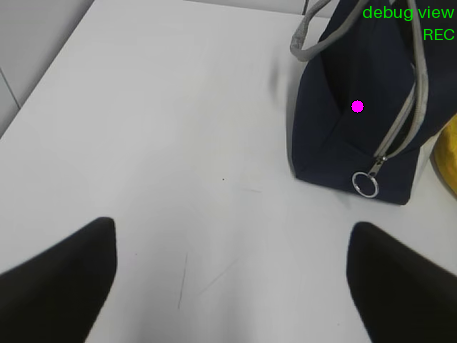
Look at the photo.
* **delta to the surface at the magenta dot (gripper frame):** right by 116 mm, up by 1 mm, forward by 224 mm
